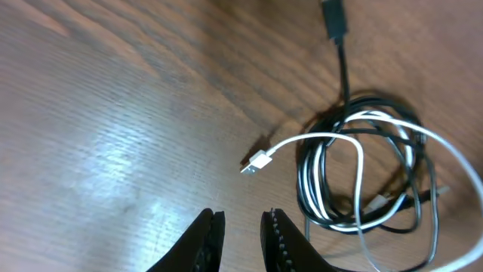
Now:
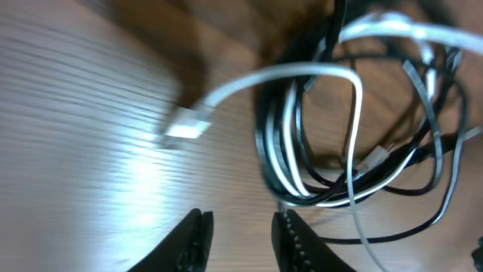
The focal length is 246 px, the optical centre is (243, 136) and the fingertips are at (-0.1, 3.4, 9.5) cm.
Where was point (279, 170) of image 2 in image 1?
[309, 196]
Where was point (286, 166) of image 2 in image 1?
[314, 195]
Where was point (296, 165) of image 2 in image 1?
[321, 195]
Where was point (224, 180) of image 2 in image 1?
[273, 203]
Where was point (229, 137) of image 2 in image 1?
[280, 172]
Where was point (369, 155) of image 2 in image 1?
[372, 200]
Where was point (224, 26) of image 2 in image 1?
[287, 110]
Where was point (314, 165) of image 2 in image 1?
[332, 201]
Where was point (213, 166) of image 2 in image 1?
[267, 191]
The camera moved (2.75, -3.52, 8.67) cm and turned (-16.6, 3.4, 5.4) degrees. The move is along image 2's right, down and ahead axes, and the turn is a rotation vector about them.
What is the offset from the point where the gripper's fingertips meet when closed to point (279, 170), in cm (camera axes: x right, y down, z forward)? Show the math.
Same point in image 1: (309, 196)
Lens distortion: small
Without the rotation = (309, 196) rotated by (16.6, -3.4, -5.4) degrees = (294, 118)
Parallax in y = 118 - 170 = -52 px
Pixels from centre = 118 - 136 = -18 px
Depth = (focal length * move down - pixels from centre * move ahead) / parallax = (246 * (-3.52) - (-18) * 8.67) / (-52) = (-865.92 - (-156.06)) / (-52) = -709.86 / (-52) = 13.7 cm
Right of the camera = (x - centre x) * depth / focal length = (279 - 243) * 13.7 / 246 = 2.0 cm
Down from the camera = (y - centre y) * depth / focal length = (170 - 136) * 13.7 / 246 = 1.9 cm
From the fingertips = (right, down, depth) - fingertips = (2.0, 1.9, 13.7) - (-0.1, 3.4, 9.5) = (2.1, -1.5, 4.2) cm
Would closing now pinch that exact spot? no
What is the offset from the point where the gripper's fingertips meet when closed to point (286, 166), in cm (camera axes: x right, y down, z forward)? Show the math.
Same point in image 1: (314, 195)
Lens distortion: small
Without the rotation = (314, 195) rotated by (16.6, -3.4, -5.4) degrees = (299, 116)
Parallax in y = 116 - 166 = -50 px
Pixels from centre = 116 - 136 = -20 px
Depth = (focal length * move down - pixels from centre * move ahead) / parallax = (246 * (-3.52) - (-20) * 8.67) / (-50) = (-865.92 - (-173.4)) / (-50) = -692.52 / (-50) = 13.9 cm
Right of the camera = (x - centre x) * depth / focal length = (286 - 243) * 13.9 / 246 = 2.4 cm
Down from the camera = (y - centre y) * depth / focal length = (166 - 136) * 13.9 / 246 = 1.7 cm
From the fingertips = (right, down, depth) - fingertips = (2.4, 1.7, 13.9) - (-0.1, 3.4, 9.5) = (2.5, -1.7, 4.4) cm
Would closing now pinch that exact spot? no
